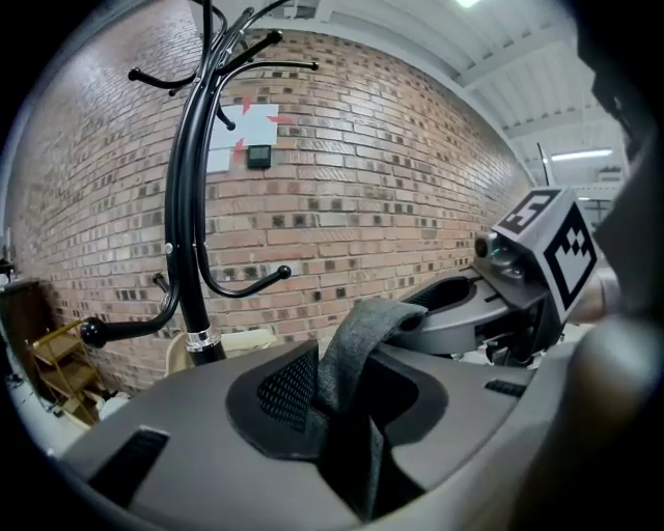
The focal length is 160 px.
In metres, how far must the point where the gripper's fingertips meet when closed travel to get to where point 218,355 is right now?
0.186

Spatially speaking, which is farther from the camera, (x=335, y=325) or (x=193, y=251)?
(x=335, y=325)

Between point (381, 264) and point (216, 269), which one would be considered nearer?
point (216, 269)

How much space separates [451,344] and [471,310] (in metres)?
0.027

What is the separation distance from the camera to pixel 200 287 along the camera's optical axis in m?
0.164

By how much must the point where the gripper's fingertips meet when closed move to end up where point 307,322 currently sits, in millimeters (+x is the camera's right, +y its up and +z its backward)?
(-114, -184, -498)

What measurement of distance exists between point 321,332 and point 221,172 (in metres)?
0.731

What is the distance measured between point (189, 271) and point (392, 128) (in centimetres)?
96.5

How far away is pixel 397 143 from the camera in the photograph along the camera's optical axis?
0.637 m

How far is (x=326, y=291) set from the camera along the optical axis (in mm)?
615

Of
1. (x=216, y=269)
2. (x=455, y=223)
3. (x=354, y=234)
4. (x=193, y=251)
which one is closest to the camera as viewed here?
(x=193, y=251)

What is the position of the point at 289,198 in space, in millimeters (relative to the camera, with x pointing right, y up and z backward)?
(-157, 235, -527)

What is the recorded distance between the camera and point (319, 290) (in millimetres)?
606

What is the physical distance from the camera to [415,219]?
71.7cm

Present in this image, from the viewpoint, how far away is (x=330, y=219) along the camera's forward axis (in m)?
0.582

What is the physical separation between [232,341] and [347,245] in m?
0.494

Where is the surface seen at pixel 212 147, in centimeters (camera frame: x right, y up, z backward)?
(-44.4, 42.5, -40.4)

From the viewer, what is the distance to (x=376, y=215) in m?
0.641

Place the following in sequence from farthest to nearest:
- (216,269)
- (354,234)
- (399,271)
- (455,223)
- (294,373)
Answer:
(455,223) → (399,271) → (354,234) → (216,269) → (294,373)

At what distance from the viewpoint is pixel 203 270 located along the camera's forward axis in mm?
164

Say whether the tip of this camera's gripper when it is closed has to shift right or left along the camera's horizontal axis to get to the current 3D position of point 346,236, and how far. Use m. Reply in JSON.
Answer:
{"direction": "right", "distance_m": 0.040}

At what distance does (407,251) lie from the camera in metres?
0.720

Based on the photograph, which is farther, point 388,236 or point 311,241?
point 388,236

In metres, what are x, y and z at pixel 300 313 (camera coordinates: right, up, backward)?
(-0.132, -0.198, -0.595)

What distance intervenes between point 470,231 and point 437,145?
0.636m

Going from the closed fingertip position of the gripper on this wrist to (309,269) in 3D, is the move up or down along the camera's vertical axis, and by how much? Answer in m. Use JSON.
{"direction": "up", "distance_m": 0.033}

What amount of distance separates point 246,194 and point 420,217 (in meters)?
0.793
